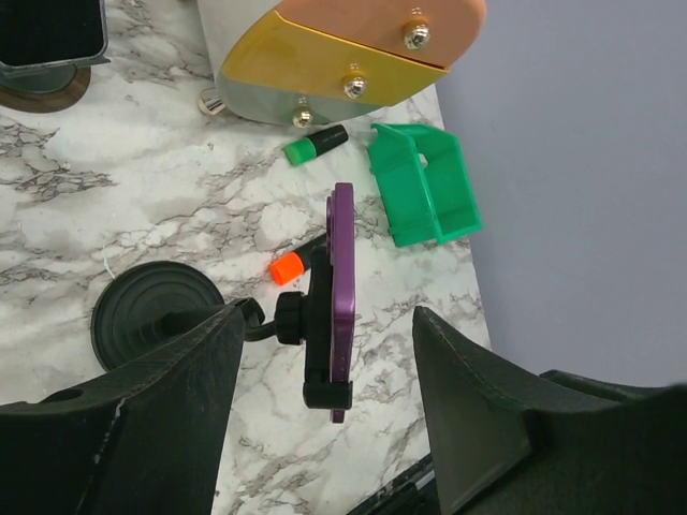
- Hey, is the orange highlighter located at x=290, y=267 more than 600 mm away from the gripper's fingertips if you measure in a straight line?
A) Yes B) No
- B)
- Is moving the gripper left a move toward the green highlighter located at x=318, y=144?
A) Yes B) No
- A)
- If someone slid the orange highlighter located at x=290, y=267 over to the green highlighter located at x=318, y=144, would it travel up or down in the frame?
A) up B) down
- A)
